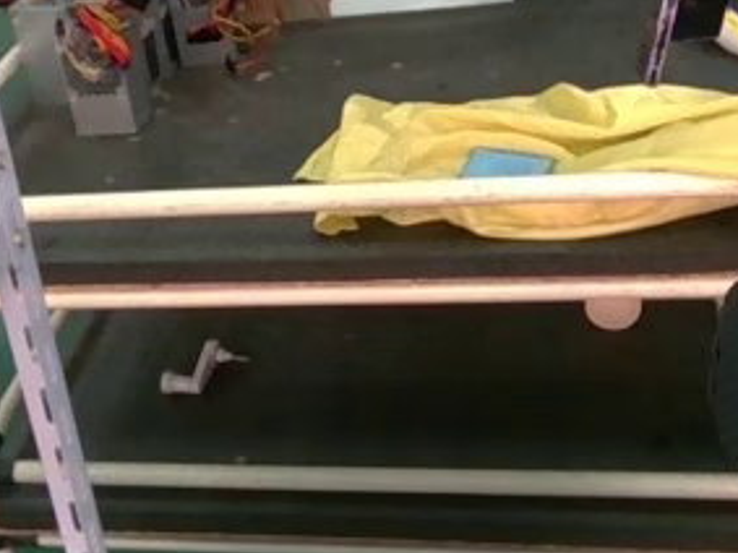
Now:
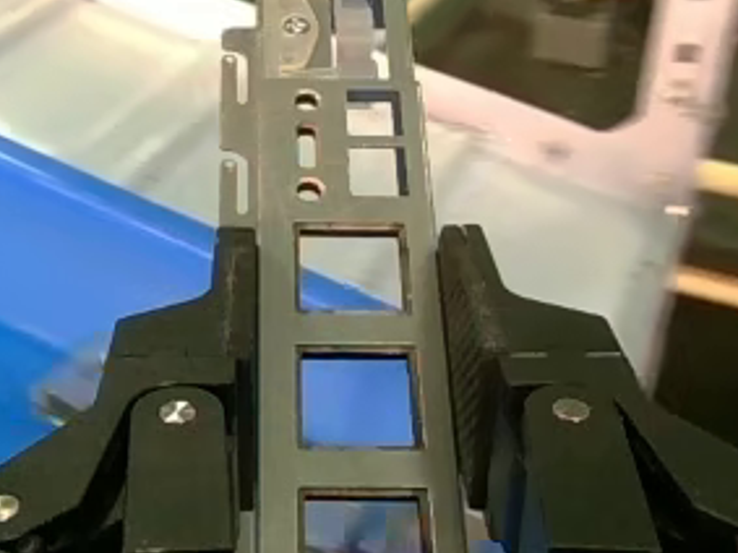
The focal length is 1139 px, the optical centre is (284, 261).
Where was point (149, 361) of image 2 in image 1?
moved
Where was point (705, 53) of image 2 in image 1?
out of view
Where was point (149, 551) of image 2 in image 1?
on the gripper
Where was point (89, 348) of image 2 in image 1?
out of view
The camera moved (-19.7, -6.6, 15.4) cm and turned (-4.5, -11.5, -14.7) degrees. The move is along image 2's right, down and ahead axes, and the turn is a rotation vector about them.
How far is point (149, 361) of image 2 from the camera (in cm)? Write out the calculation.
Same point in image 1: it moved, so can't triangulate
Depth by eye: about 13.4 cm
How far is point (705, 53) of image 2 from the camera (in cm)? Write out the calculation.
Same point in image 1: out of view, so can't triangulate
Depth by eye: about 50.0 cm
